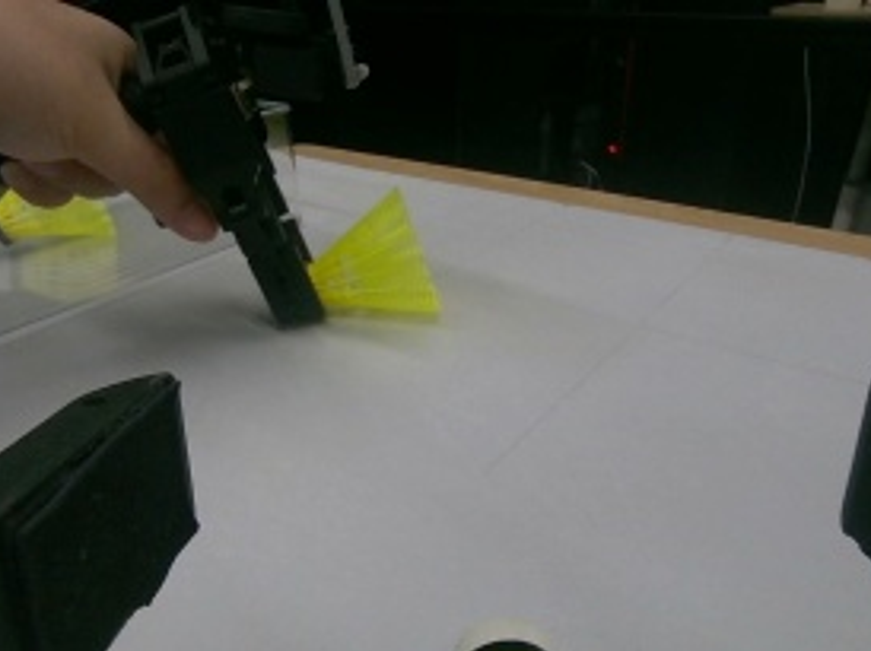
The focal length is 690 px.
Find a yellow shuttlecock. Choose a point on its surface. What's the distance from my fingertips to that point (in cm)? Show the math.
Where the fingertips would meet: pixel (513, 434), depth: about 11.2 cm
Yellow shuttlecock: pixel (370, 274), depth: about 33.1 cm
Ahead = object depth - fingertip depth = 33.1 - 11.2 = 21.9 cm
Right of the fingertips: about -5.1 cm
Down from the fingertips: about -6.0 cm
Total distance = sqrt(ahead^2 + right^2 + down^2) = sqrt(21.9^2 + (-5.1)^2 + (-6.0)^2) = 23.3 cm
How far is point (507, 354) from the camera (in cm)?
31.5
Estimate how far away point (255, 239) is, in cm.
29.9
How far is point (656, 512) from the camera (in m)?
0.23
